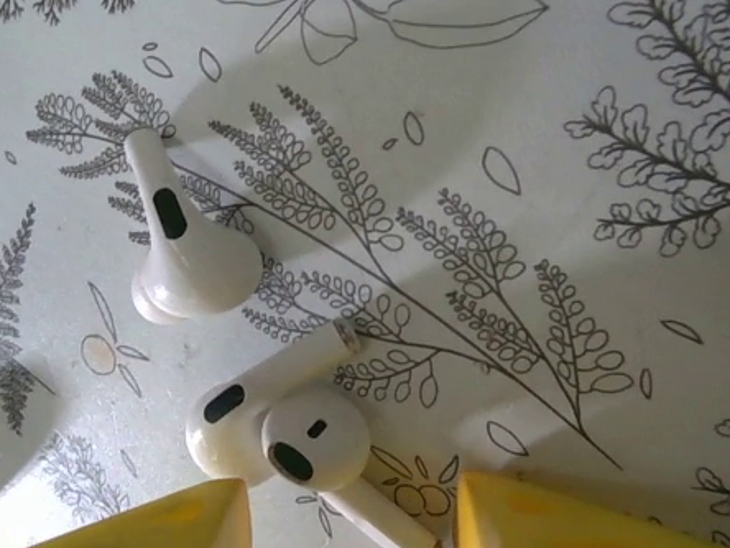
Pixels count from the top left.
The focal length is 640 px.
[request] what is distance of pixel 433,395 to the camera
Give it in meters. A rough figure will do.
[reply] 0.09 m
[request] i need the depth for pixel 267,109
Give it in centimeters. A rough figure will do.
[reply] 10 cm
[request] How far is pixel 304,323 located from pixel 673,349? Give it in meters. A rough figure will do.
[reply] 0.05 m
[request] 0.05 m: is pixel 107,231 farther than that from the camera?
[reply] yes
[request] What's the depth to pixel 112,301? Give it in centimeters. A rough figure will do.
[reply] 12 cm
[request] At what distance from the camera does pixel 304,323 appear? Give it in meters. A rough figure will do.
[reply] 0.10 m
